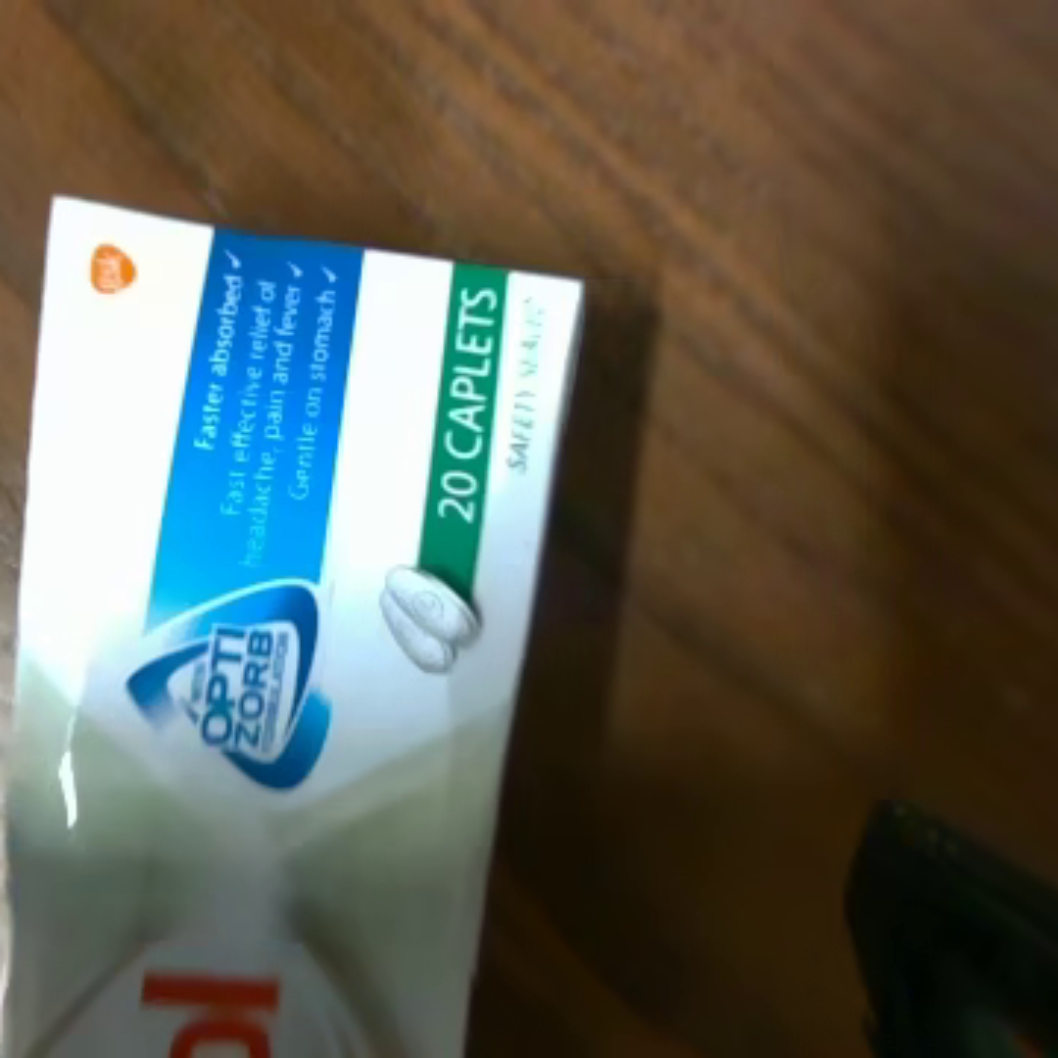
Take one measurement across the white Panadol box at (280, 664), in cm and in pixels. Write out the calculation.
Real size ≈ 4.4 cm
Edges: (20, 624), (511, 700)
Size in pixels = √((511 - 20)² + (700 - 624)²) = 497 px
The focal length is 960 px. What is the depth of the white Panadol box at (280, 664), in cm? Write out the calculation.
Depth = focal length × real size / size in pixels = 960 × 4.4 / 497 = 8.5 cm
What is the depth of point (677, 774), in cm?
11.4
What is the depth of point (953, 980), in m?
0.08
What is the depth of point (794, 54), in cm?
12.0
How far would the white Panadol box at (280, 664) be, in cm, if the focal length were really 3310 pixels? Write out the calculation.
Depth = focal length × real size / size in pixels = 3310 × 4.4 / 497 = 29.3 cm
